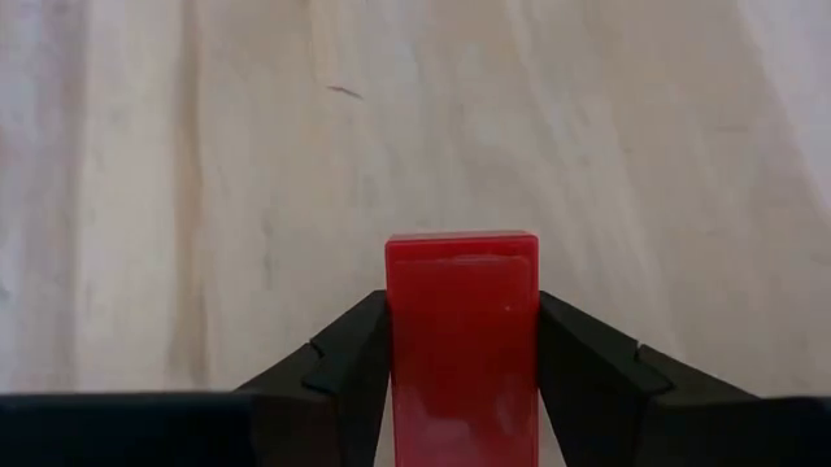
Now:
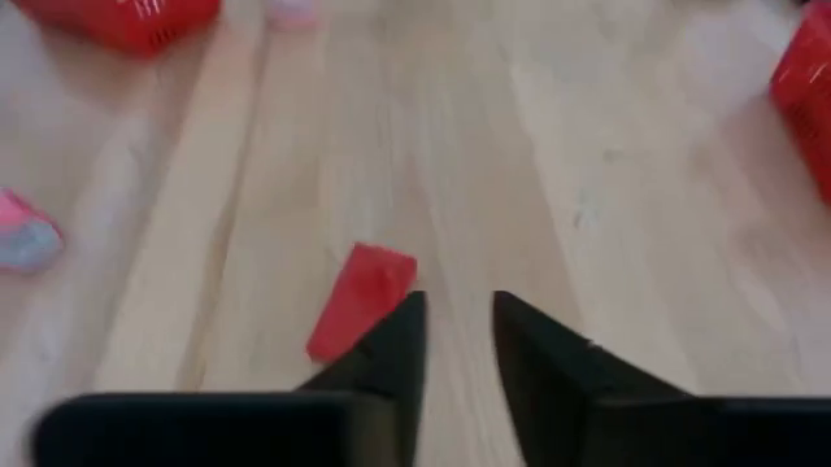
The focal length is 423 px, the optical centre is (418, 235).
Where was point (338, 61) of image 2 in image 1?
out of view
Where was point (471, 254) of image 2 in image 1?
[574, 55]
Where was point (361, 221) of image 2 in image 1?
[385, 32]
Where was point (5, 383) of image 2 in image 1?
out of view
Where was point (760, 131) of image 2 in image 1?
out of view
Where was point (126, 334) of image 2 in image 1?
[95, 256]
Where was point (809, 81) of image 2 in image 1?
out of view
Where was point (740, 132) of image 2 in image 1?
out of view
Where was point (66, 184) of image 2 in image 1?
out of view
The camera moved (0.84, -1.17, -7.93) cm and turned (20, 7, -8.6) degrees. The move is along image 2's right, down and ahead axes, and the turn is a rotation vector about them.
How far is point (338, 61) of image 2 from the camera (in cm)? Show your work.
In image 1: out of view, so can't triangulate
Depth ≈ 32.6 cm
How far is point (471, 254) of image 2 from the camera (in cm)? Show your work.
In image 1: (574, 55)
Lens distortion: small
Without the rotation = (574, 55) rotated by (-20, -7, 8.6) degrees = (521, 234)
Disparity in x = 521 - 471 = 50 px
Pixels from centre = 521 - 418 = 103 px
Depth = (focal length · move right - pixels from centre · move ahead) / disparity = (423 · 0.84 - 103 · (-7.93)) / 50 = (355.32 - (-816.79)) / 50 = 1172.11 / 50 = 23.4 cm
